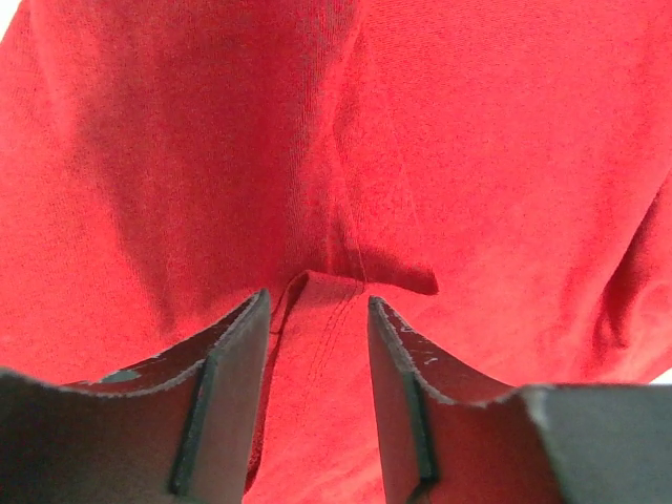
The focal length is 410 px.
Euclidean distance the point at (438, 62) to the point at (345, 195) (centimeters) = 6.3
the point at (345, 195) depth value (centimeters) = 16.2
the point at (365, 17) z distance from camera (centimeters) = 13.8
the point at (647, 323) depth from viewpoint (centimeters) = 30.7
estimated depth of the point at (71, 307) (centimeters) = 13.6
distance camera to the point at (348, 118) (centimeters) = 15.0
the point at (217, 196) camera range (centimeters) = 14.1
